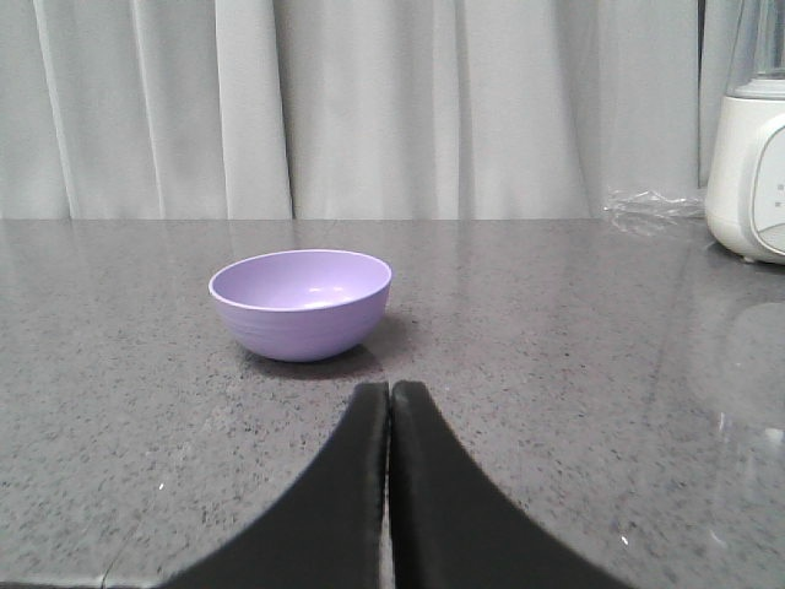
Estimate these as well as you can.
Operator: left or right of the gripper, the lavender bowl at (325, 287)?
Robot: left
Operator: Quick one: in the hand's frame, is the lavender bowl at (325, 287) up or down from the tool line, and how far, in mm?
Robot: down 118 mm
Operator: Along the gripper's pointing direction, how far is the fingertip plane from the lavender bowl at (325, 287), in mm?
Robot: 363 mm
